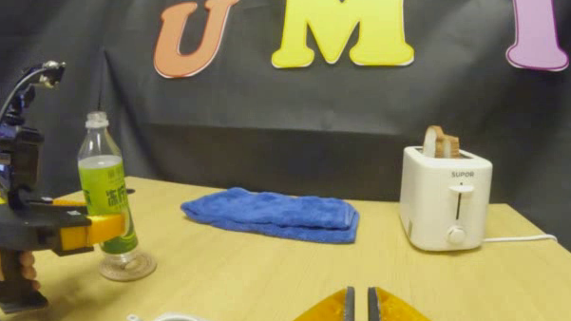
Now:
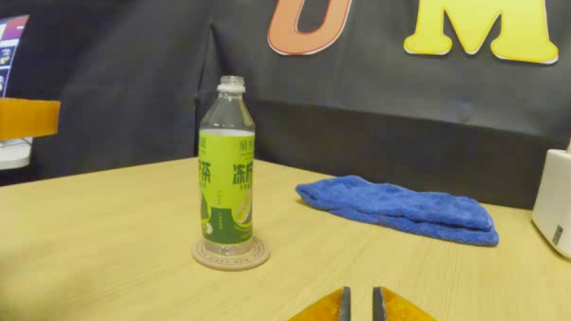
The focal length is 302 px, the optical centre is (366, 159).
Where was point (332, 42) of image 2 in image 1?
[209, 61]
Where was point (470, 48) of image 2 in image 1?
[331, 58]
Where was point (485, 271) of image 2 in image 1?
[335, 267]
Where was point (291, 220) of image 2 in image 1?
[176, 235]
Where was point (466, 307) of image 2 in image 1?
[307, 300]
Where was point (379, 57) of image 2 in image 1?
[251, 73]
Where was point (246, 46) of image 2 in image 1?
[135, 71]
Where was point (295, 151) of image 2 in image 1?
[188, 168]
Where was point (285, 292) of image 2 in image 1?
[167, 295]
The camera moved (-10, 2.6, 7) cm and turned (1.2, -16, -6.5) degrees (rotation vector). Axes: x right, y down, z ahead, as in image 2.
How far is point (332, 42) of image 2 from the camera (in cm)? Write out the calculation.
Same point in image 1: (209, 61)
Lens distortion: too large to triangulate
Estimated depth ≈ 75.9 cm
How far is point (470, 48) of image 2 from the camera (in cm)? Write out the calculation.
Same point in image 1: (331, 58)
Lens distortion: too large to triangulate
Estimated depth ≈ 60.8 cm
